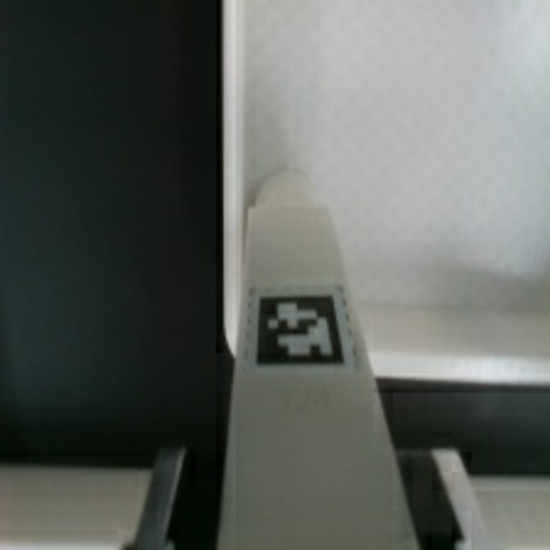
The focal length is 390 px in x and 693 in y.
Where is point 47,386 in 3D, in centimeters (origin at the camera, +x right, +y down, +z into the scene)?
(-11.5, 3.2, 19.3)

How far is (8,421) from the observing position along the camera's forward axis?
0.197 metres

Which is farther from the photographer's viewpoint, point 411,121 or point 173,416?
point 173,416

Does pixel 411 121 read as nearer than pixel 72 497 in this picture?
Yes

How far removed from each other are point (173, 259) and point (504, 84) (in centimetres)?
15.0

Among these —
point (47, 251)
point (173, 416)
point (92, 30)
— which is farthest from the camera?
point (173, 416)

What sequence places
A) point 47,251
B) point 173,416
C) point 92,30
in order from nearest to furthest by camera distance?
point 92,30, point 47,251, point 173,416

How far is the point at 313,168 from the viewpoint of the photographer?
0.170 metres

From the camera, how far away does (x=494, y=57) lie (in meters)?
0.161

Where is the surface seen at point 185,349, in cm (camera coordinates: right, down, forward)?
(-4.6, 2.2, 19.0)

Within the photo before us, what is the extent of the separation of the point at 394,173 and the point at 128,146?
11.6 centimetres

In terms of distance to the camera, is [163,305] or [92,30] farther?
[163,305]

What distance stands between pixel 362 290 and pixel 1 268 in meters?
0.168

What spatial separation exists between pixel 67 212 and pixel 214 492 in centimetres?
10.3

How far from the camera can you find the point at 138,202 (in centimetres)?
17.3

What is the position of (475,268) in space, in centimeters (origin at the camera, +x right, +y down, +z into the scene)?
(9.2, 0.0, 18.2)

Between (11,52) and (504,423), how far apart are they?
0.251 metres

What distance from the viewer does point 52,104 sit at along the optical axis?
6.42 inches

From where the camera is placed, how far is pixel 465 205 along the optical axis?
17.5 centimetres

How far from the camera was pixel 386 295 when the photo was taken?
18.4 centimetres

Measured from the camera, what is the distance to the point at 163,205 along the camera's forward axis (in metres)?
0.174

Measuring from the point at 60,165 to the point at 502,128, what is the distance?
0.191 metres

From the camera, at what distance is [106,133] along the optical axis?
16.6 cm
